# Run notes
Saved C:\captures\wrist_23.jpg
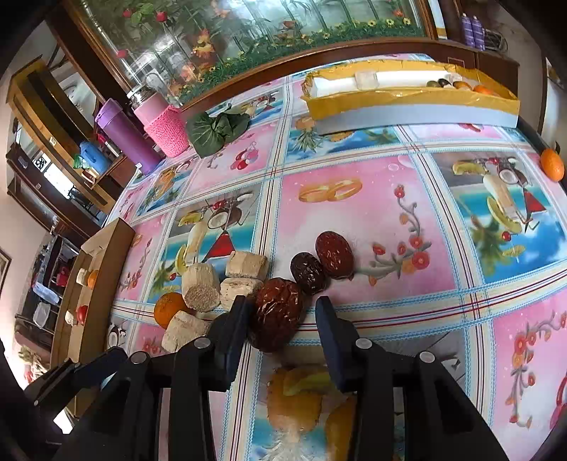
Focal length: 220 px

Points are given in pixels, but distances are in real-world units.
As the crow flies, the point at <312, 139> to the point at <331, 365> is 22.9 centimeters.
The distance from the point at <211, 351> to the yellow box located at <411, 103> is 25.9 centimeters.
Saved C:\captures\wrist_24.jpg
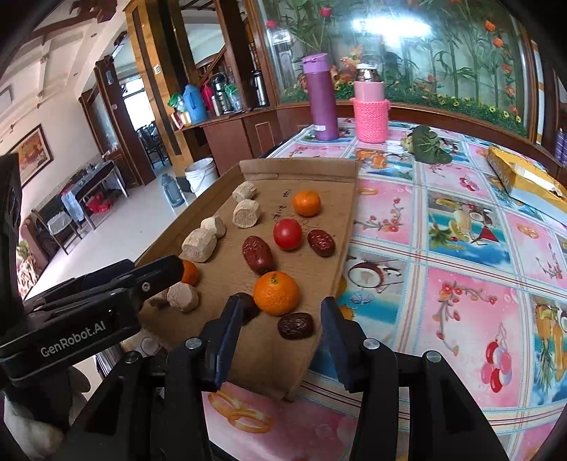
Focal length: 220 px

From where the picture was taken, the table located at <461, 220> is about 20.6 centimeters away.
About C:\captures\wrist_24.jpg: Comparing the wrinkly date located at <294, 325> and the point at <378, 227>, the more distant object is the point at <378, 227>.
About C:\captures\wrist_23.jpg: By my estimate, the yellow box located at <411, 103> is 15.7 centimeters from the camera.
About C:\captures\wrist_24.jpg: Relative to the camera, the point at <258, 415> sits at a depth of 11.7 centimeters.
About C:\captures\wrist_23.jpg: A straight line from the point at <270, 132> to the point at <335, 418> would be 32.0 centimeters long.
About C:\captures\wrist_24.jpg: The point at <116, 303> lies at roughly 7.0 centimeters from the camera.
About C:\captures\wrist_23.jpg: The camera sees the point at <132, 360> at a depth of 6.2 centimeters.
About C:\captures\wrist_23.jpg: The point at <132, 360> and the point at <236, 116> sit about 39.1 centimeters from each other.
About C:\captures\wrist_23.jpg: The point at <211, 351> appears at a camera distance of 7.6 centimeters.
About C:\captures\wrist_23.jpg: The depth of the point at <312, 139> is 22.8 centimeters.
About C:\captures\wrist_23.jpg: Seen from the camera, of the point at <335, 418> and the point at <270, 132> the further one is the point at <270, 132>.
